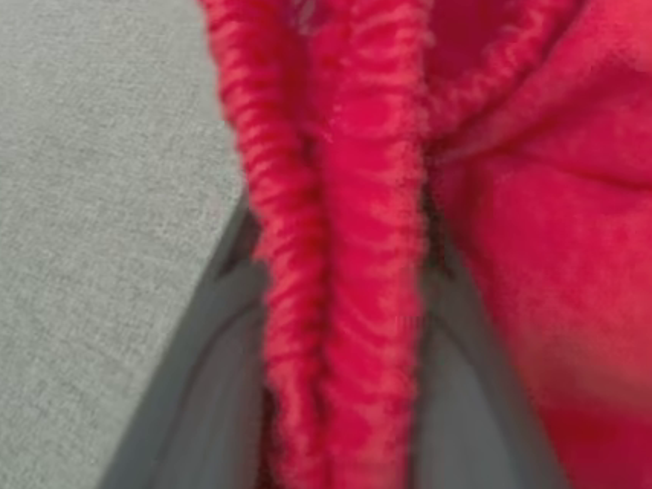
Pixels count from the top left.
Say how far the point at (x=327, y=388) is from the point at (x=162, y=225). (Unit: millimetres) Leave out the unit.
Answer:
167
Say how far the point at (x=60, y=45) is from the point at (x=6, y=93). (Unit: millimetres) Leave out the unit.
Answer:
32
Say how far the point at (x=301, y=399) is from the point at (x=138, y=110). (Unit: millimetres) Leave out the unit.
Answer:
209
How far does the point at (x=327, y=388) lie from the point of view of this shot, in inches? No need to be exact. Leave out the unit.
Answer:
3
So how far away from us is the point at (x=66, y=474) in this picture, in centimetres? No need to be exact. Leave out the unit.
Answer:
22
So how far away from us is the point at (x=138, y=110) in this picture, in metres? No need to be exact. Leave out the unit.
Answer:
0.26
